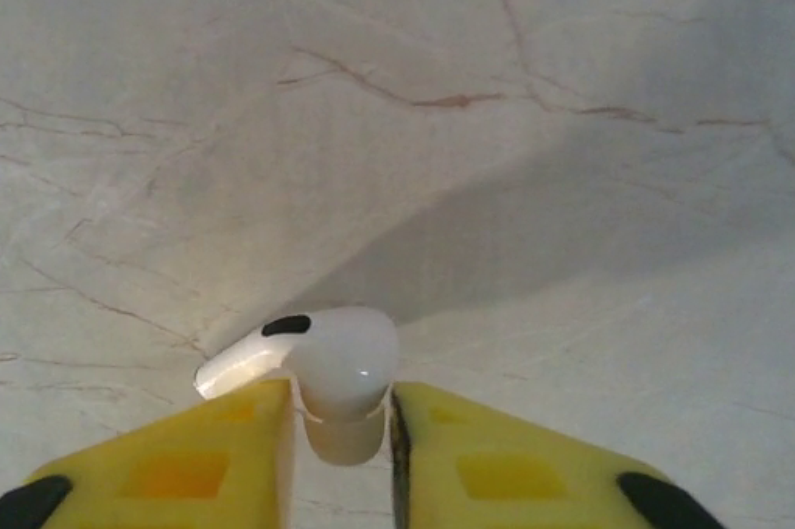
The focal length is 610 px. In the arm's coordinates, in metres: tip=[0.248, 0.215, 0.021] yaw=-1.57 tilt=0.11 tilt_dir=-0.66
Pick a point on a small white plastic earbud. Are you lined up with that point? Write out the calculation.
Small white plastic earbud: pixel (343, 350)
Going straight down, the gripper lands at: (343, 413)
Gap right in the picture: about 0.000 m
Gap up in the picture: about 0.009 m
Picture right, in the arm's axes = (cos(yaw), sin(yaw)) = (cos(-1.57), sin(-1.57)) = (0.001, -1.000)
Picture up, in the arm's axes = (-sin(yaw), cos(yaw)) = (1.000, 0.001)
Move = gap right * picture right + gap up * picture up = 0.000 * (0.001, -1.000) + 0.009 * (1.000, 0.001) = (0.009, 0.000) m
Target = tip + move = (0.248, 0.215) + (0.009, 0.000) = (0.257, 0.215) m
Length of the move = sqrt(0.009^2 + 0.000^2) = 0.009 m
Lined up (within 0.02 m)? 0.009 < 0.02, so yes
